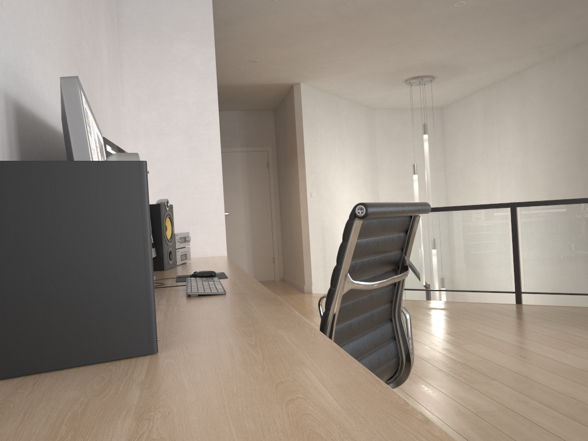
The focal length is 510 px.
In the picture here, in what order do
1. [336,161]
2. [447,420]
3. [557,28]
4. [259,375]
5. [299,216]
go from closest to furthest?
[259,375] → [447,420] → [557,28] → [299,216] → [336,161]

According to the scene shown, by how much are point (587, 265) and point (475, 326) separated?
140 cm

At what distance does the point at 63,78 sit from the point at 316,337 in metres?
0.72

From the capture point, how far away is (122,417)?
0.58 meters

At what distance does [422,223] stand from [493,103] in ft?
9.15

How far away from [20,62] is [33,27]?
0.18 meters

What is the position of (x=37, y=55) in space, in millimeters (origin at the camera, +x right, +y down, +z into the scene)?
(-674, -433, 1335)

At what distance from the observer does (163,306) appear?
136 centimetres

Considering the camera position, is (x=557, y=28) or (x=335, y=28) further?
(x=557, y=28)

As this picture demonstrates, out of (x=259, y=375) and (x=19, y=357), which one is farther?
(x=19, y=357)

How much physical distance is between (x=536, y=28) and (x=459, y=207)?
1898 mm

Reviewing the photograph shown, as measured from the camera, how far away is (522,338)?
3.70 m

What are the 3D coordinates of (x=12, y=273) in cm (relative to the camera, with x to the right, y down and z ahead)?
(-42, 8, 76)

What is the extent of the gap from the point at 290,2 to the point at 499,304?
345 centimetres

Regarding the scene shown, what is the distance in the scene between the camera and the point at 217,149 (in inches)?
131

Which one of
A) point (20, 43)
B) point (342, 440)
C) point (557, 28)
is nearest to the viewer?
point (342, 440)

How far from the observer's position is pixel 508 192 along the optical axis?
700cm

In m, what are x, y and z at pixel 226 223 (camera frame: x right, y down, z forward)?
(-1.05, 0.05, 7.90)

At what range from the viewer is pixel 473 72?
6483 millimetres

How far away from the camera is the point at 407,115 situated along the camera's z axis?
852 centimetres

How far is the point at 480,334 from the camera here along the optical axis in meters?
3.89

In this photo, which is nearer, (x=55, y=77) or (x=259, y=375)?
(x=259, y=375)

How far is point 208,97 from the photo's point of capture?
10.9 feet
